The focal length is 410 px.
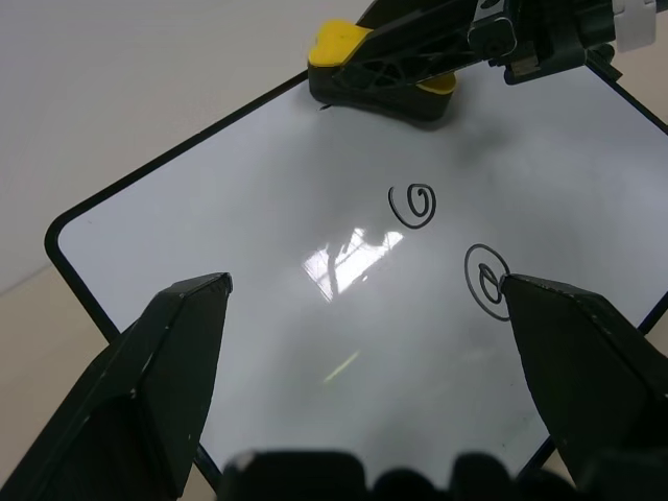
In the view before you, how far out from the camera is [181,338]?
7.3cm

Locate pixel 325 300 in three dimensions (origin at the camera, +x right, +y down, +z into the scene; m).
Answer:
(-0.004, 0.019, 0.165)

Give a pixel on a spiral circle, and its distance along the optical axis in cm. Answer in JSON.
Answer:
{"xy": [412, 204], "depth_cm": 18.6}

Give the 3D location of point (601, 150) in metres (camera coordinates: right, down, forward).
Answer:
(0.136, -0.052, 0.208)

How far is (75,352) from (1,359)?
0.027m

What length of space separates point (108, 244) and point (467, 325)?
14.8 cm

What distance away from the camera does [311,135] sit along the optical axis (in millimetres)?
195

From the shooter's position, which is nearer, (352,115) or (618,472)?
(618,472)

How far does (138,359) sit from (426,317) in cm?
12.3

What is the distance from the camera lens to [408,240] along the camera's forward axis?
0.587 ft

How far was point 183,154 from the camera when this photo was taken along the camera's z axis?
0.601 feet

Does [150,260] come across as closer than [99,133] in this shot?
Yes

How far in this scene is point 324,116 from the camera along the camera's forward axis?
0.199m

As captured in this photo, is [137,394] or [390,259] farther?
[390,259]

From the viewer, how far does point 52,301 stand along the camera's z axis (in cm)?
15.7

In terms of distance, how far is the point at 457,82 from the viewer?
21.6 cm

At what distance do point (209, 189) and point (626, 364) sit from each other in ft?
0.519

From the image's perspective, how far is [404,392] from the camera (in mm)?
155
